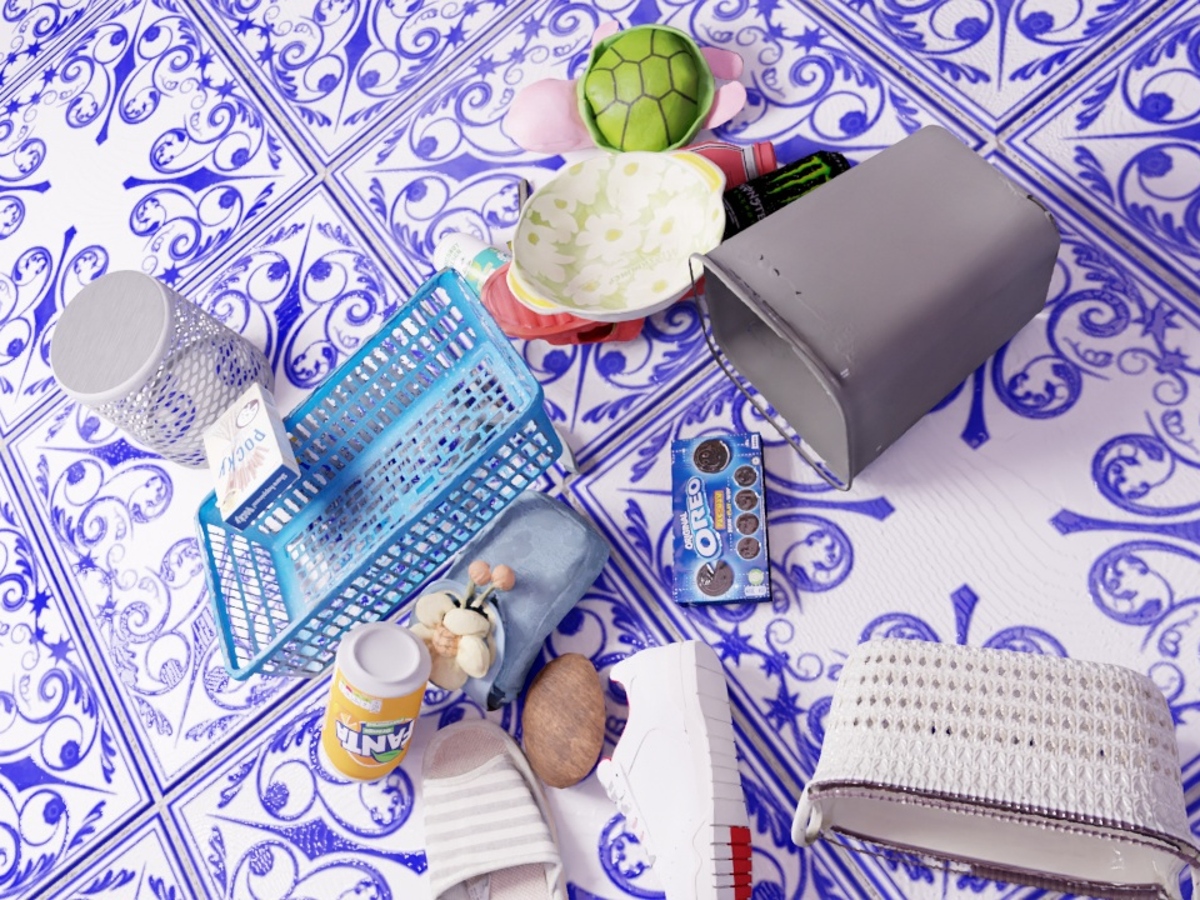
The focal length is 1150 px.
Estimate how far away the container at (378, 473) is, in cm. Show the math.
Opposite edges: (220, 636), (516, 350)
Real size parallel to the image plane ~ 37.5 cm
Size in the image = sqrt((516 - 220)**2 + (636 - 350)**2) = 412 px
Depth = focal length * real size / size in the image = 1150 * 37.5 / 412 = 104.7 cm
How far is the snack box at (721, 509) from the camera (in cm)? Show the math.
Opposite edges: (714, 433), (722, 602)
Real size parallel to the image plane ~ 14.8 cm
Size in the image = sqrt((722 - 714)**2 + (602 - 433)**2) = 169 px
Depth = focal length * real size / size in the image = 1150 * 14.8 / 169 = 100.7 cm
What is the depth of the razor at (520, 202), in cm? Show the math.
Opposite edges: (526, 178), (512, 250)
Real size parallel to the image plane ~ 7.5 cm
Size in the image = sqrt((526 - 512)**2 + (250 - 178)**2) = 73 px
Depth = focal length * real size / size in the image = 1150 * 7.5 / 73 = 118.2 cm
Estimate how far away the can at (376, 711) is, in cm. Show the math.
Opposite edges: (390, 622), (358, 780)
Real size parallel to the image plane ~ 13.9 cm
Size in the image = sqrt((390 - 358)**2 + (780 - 622)**2) = 161 px
Depth = focal length * real size / size in the image = 1150 * 13.9 / 161 = 99.3 cm
